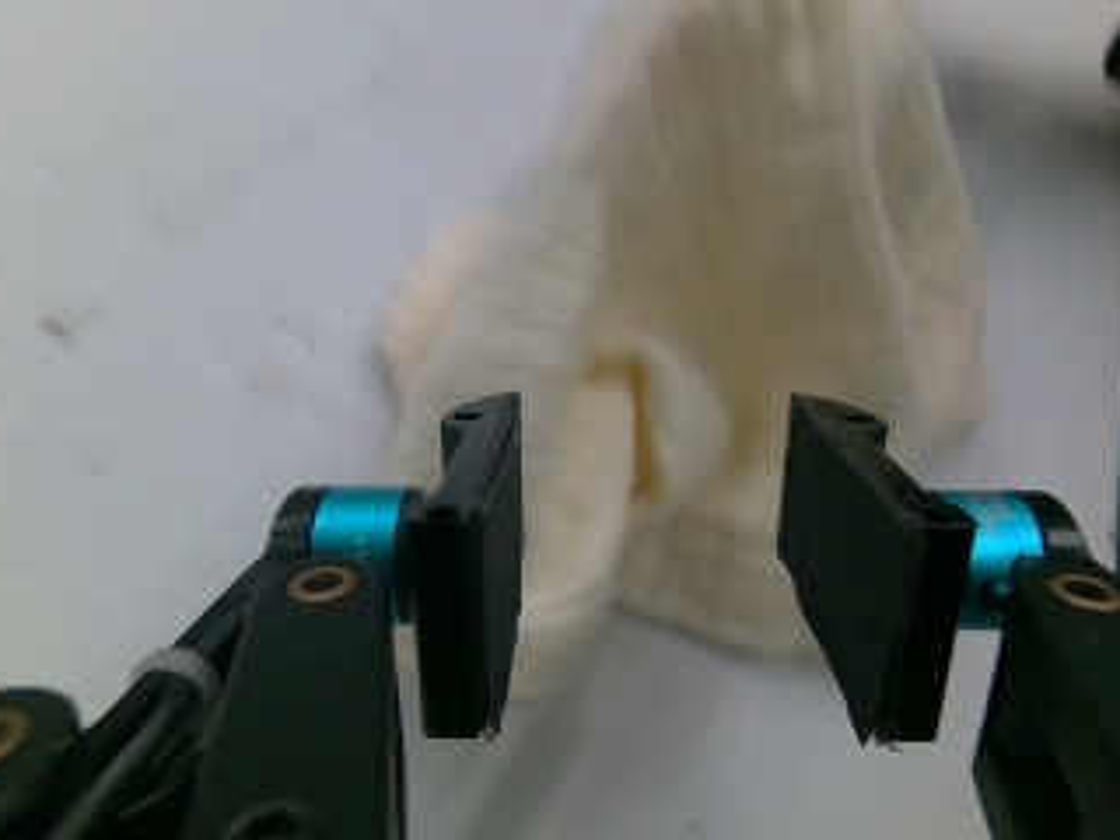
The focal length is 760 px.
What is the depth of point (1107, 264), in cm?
27.8
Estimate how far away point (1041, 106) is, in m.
0.338
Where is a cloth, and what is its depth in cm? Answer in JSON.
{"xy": [649, 299], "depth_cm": 18.5}
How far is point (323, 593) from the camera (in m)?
0.068
